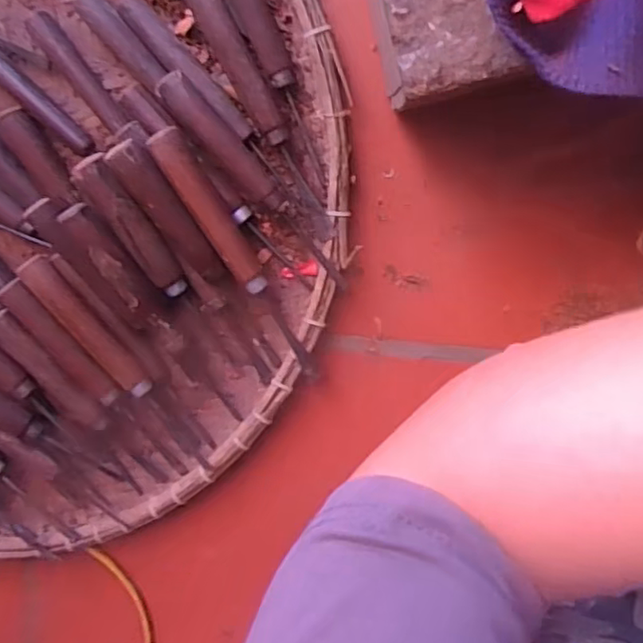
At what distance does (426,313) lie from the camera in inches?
17.61

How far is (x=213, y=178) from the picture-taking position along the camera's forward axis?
1.318ft

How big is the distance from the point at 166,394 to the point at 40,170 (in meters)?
0.175

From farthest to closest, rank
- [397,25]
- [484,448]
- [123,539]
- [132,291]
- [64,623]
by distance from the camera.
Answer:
[64,623] → [123,539] → [132,291] → [397,25] → [484,448]

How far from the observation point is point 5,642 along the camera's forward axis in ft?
1.736

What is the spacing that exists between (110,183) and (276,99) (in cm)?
11.8

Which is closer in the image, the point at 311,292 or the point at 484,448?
the point at 484,448

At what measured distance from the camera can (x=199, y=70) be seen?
15.53 inches

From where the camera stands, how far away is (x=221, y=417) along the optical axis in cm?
46.5

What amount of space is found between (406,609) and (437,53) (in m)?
0.223

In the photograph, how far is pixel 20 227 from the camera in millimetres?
418

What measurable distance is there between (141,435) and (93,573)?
143 millimetres

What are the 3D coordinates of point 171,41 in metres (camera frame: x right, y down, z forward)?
(-0.096, -0.180, 0.387)

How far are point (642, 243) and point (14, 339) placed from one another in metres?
0.423

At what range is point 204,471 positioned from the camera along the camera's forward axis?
46.3 centimetres

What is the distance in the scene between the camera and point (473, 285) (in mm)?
437

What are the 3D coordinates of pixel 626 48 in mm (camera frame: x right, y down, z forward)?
(118, -106, 235)

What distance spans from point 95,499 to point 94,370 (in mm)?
114

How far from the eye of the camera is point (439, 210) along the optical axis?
0.425 meters

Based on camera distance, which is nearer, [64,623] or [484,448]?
[484,448]

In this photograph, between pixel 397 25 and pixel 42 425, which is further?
pixel 42 425

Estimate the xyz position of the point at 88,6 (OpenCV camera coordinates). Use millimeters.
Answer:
(-147, -199, 377)

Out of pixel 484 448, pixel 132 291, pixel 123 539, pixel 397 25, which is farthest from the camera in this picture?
pixel 123 539
